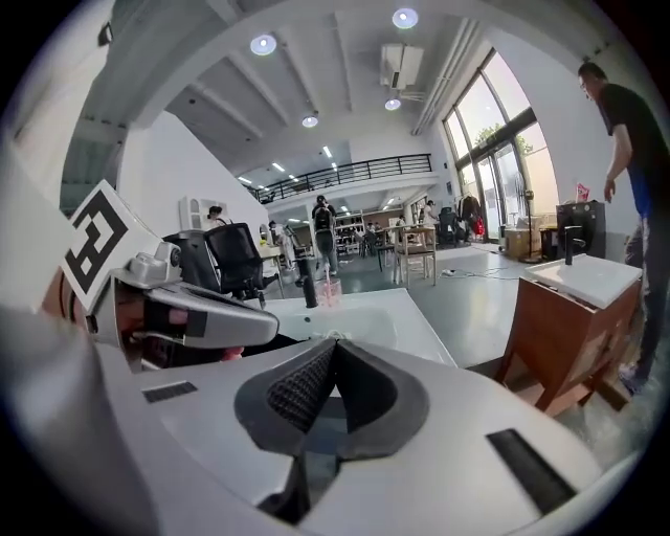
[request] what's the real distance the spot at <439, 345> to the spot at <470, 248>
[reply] 4.13 m
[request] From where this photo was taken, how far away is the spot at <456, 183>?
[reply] 3.97 m
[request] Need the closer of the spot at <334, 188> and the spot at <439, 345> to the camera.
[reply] The spot at <439, 345>
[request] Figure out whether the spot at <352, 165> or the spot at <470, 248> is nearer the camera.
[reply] The spot at <470, 248>
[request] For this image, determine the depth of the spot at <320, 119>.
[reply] 4.39 m
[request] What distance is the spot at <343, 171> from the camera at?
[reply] 5.42 m
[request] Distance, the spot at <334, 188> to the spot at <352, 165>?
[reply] 1.08 m
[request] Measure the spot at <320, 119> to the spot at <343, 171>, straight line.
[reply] 2.03 m
